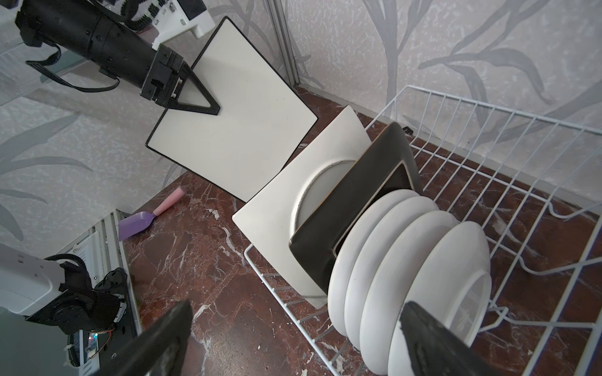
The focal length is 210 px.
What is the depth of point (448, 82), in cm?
42.4
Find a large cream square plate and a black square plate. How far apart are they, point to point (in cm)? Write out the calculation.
Large cream square plate: pixel (234, 113), depth ≈ 36.3 cm
Black square plate: pixel (358, 195), depth ≈ 23.7 cm
Offset across the image ≈ 21.5 cm
Depth offset = 36.3 − 23.7 = 12.6 cm
Distance = √(offset across the image² + depth offset²) = √(21.5² + 12.6²) = 24.9 cm
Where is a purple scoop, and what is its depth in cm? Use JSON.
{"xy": [143, 221], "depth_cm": 57.5}
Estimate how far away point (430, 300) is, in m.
0.19
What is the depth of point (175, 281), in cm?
46.8
